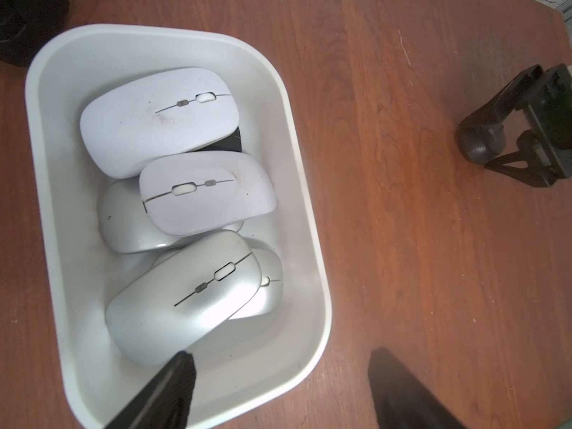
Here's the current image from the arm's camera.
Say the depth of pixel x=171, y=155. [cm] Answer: 17.2
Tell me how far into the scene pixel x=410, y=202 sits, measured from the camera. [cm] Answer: 31.0
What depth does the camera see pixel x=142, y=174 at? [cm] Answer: 16.0
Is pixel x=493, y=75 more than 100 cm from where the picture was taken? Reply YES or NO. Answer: NO
